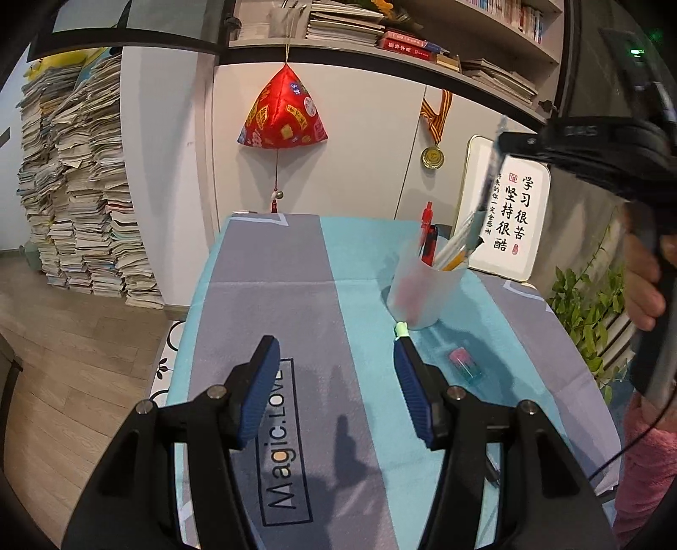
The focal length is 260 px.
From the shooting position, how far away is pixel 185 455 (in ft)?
0.49

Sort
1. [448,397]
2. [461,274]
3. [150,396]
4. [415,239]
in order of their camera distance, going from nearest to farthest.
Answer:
[448,397] → [461,274] → [415,239] → [150,396]

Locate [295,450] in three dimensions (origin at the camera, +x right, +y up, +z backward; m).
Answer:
(-0.037, -0.145, -0.179)

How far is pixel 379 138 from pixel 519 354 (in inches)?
22.37

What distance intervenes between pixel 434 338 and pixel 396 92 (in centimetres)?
56.8

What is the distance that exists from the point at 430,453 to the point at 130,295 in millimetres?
1151

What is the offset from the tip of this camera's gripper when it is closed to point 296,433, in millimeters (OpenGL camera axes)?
(-37, -100, -61)

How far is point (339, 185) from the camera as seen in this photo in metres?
0.67

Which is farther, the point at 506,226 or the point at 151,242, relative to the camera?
the point at 151,242

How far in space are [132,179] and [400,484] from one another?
809 millimetres

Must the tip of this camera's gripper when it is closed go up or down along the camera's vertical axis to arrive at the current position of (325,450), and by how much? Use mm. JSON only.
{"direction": "down", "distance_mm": 112}

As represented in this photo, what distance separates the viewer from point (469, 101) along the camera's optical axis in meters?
0.52

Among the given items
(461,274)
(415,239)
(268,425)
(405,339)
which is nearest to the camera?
(405,339)

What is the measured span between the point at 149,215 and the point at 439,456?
0.81m

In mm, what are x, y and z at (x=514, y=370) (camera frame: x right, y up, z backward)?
(225, -122, -265)

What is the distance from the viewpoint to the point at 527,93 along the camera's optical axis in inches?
22.39

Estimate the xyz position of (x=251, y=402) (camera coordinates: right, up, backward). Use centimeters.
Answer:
(-2.9, -4.1, -7.4)

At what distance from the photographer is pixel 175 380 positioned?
0.20 m

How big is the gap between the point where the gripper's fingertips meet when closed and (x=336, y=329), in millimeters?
161

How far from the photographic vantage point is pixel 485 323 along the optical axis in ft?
1.07

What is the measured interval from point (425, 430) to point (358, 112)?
649 millimetres

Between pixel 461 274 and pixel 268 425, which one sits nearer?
pixel 268 425

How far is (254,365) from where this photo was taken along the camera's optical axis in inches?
3.53

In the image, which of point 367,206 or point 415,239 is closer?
point 415,239

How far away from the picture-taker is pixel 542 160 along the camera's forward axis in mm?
138

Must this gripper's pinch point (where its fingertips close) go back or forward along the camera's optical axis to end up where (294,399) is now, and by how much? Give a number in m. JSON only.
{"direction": "forward", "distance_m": 0.087}

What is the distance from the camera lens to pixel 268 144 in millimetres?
485
